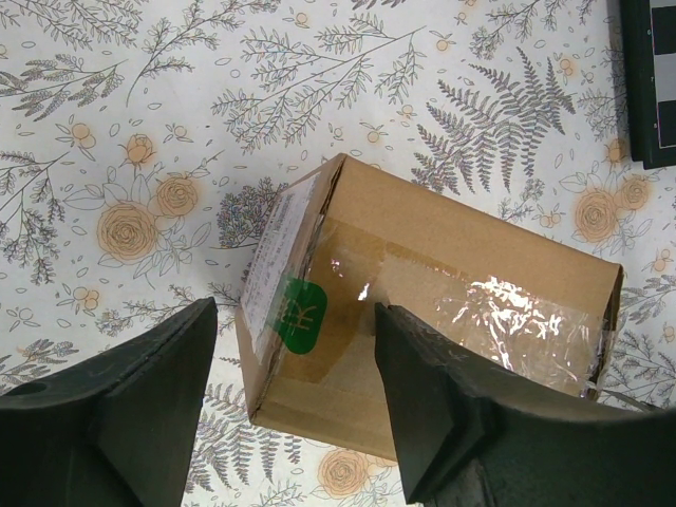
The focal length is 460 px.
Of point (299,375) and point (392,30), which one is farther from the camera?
point (392,30)
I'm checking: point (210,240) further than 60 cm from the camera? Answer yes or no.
no
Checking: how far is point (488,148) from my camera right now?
about 36 cm
